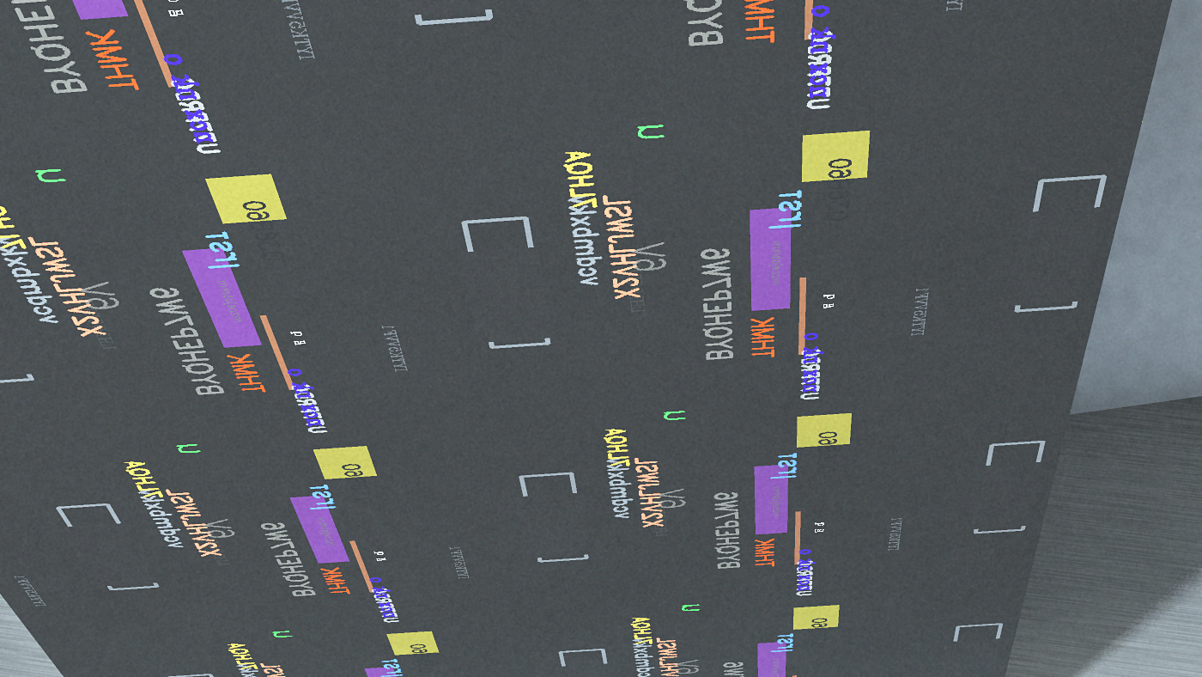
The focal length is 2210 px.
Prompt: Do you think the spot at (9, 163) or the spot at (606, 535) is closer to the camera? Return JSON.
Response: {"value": "spot at (9, 163)"}

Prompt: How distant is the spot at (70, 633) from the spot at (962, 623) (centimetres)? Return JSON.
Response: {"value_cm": 16.7}

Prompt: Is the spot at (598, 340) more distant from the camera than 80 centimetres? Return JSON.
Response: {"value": false}

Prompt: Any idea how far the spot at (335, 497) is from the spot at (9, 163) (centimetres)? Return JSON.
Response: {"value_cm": 10.3}

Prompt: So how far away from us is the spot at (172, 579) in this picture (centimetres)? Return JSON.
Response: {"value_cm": 38.9}

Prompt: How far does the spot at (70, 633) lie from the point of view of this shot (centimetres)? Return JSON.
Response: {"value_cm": 40.8}

